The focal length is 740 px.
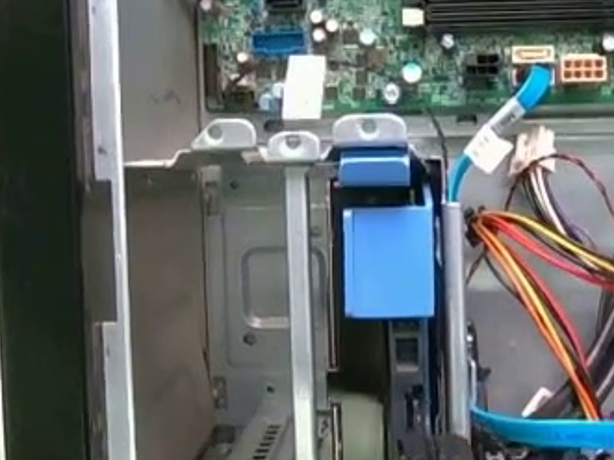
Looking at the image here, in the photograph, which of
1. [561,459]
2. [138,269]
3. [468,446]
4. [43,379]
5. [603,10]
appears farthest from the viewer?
[603,10]

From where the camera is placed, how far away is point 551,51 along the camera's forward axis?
0.289 meters

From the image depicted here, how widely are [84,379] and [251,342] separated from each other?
17.4 cm

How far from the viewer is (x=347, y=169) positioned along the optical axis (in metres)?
0.167

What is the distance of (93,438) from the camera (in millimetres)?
172

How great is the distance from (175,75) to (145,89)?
0.106ft

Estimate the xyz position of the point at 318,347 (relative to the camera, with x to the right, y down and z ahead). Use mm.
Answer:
(3, 29, 184)

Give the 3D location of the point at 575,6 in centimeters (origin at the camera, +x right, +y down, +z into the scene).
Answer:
(11.1, -9.3, 28.8)

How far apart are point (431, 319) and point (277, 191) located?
0.163 meters

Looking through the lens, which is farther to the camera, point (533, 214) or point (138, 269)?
point (533, 214)

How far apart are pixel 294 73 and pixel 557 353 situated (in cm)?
13.3

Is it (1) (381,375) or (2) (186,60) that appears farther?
(2) (186,60)

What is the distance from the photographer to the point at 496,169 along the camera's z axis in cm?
31.3

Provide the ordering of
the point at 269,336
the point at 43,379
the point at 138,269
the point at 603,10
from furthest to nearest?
the point at 269,336
the point at 603,10
the point at 138,269
the point at 43,379

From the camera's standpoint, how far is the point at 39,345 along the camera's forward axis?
0.169 m

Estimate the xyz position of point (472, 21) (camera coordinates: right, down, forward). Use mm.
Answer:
(69, -87, 295)

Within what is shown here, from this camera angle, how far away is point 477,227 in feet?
0.924

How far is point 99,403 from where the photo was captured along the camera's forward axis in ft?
0.567

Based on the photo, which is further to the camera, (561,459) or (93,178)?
(561,459)

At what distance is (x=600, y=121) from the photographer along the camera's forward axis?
0.998 feet

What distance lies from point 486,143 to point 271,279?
0.409 ft

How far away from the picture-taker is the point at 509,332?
0.325 meters
